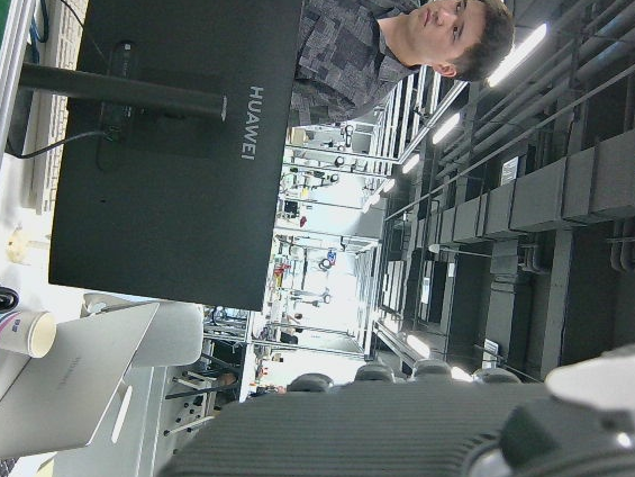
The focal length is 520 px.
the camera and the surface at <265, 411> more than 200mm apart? No.
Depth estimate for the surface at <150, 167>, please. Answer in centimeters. Around 73.8cm.
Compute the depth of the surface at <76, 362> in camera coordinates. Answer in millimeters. It's about 859mm away.
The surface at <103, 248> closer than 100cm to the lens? Yes.
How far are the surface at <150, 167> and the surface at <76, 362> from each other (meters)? They're about 0.363m apart.
